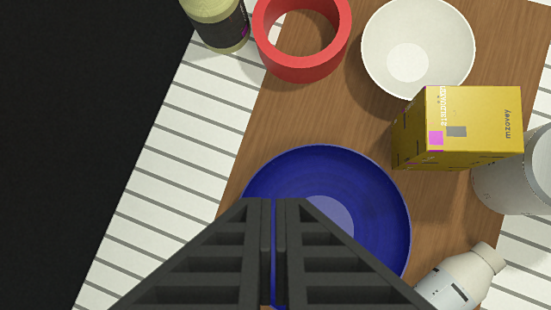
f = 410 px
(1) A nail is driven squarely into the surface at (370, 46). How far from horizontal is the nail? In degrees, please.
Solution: 36°.
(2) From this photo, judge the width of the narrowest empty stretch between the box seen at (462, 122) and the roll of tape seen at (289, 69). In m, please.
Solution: 0.083 m.
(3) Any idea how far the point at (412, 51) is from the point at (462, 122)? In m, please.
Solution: 0.162 m.
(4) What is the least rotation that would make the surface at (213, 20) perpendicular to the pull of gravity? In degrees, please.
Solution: 89°.
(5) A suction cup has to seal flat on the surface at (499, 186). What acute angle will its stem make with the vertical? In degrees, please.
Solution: 90°.
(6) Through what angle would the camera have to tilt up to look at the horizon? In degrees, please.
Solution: 80°.
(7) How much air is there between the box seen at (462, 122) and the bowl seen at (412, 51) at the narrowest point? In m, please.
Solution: 0.011 m.
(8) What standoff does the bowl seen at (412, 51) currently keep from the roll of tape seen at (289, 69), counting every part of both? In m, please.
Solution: 0.013 m.
